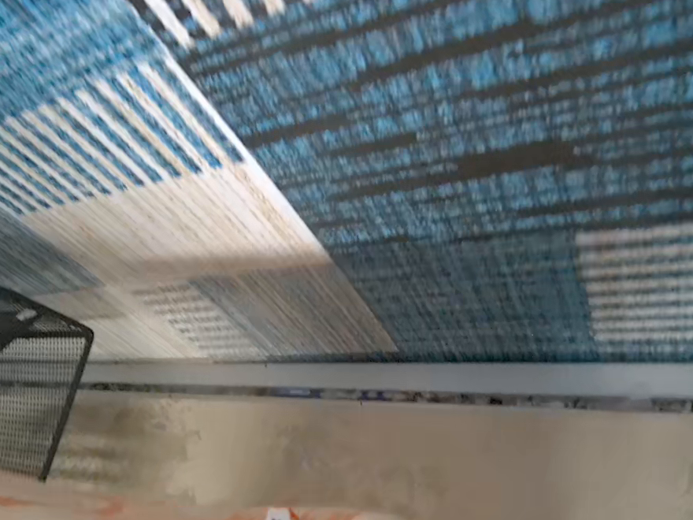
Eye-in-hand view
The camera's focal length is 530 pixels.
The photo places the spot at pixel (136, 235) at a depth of 14.4 in.
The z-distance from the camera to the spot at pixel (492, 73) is 8.1 in.
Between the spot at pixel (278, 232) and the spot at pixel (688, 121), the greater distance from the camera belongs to the spot at pixel (278, 232).
